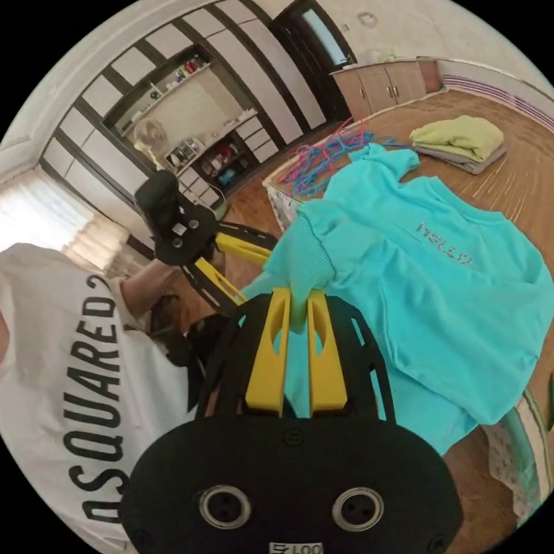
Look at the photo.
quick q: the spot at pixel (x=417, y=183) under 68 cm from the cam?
Yes
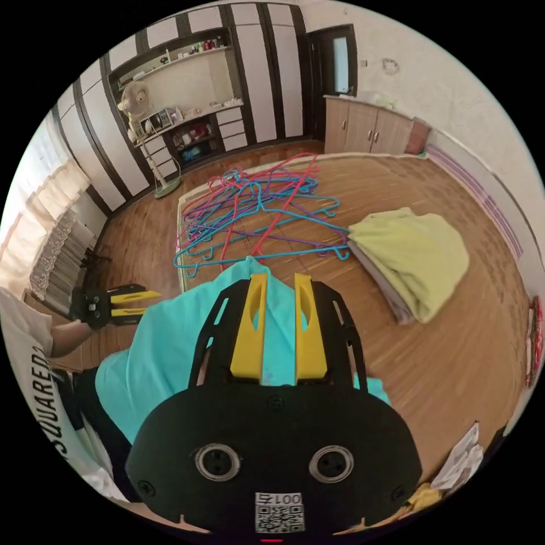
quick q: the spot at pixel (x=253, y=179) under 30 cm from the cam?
No
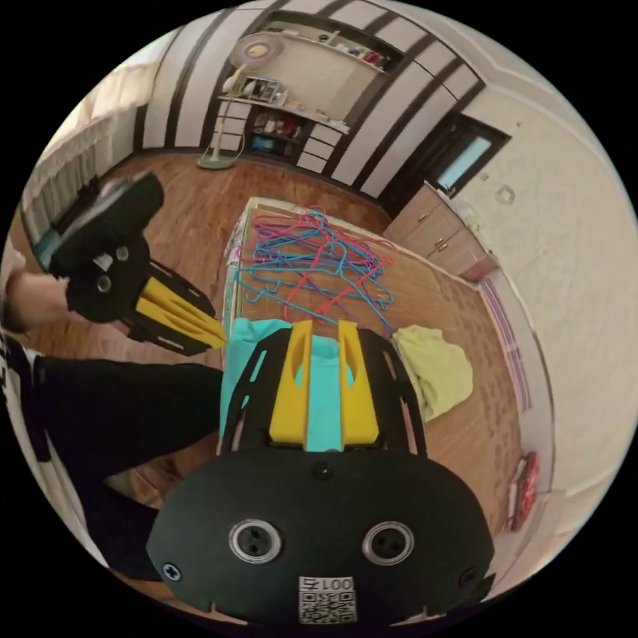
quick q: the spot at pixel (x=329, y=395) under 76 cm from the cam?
Yes
